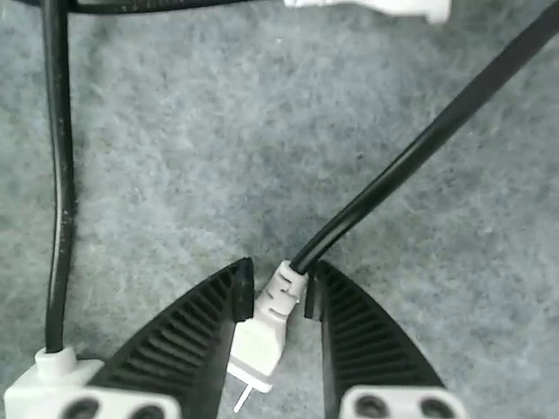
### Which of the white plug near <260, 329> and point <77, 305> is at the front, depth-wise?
The white plug near <260, 329>.

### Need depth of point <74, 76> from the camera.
Approx. 13.5 cm.

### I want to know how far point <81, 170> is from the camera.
Approx. 14.6 cm.

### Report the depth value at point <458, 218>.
Approx. 12.6 cm.

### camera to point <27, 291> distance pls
Approx. 17.2 cm.

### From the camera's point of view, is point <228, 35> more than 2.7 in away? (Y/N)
Y.

